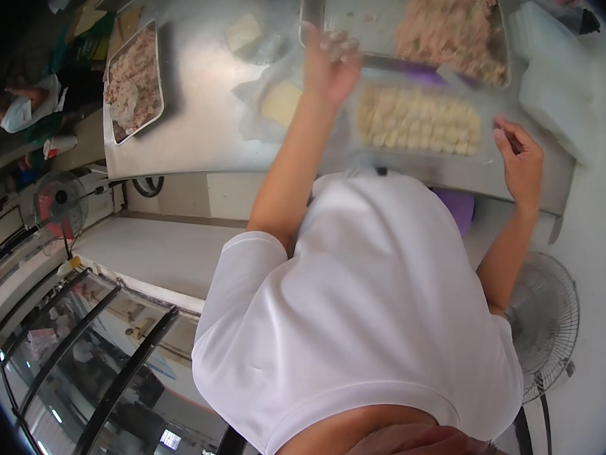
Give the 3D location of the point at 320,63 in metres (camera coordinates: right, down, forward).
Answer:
(0.019, -0.219, 0.254)

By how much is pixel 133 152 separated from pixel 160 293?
0.639 m

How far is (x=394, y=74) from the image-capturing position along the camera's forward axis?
41.3 cm

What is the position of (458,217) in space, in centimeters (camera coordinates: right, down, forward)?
(77.3, -5.7, 97.4)

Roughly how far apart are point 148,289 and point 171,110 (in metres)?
0.846

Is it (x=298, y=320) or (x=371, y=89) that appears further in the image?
(x=371, y=89)

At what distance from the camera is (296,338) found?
0.173 m

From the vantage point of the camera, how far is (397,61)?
40.0 cm

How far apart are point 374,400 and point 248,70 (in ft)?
2.181

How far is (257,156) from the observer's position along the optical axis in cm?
60.0

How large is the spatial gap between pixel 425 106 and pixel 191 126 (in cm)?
62.8

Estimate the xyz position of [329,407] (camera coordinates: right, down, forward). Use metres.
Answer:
(0.017, 0.131, 0.132)

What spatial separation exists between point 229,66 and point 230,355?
64.2 cm

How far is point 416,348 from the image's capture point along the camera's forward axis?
0.509ft

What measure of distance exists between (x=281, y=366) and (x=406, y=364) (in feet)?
0.330

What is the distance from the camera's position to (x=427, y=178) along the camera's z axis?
51.5 centimetres

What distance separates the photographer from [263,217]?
0.375 meters

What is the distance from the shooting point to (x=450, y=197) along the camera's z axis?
93.8 centimetres

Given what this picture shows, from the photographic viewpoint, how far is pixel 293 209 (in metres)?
0.373
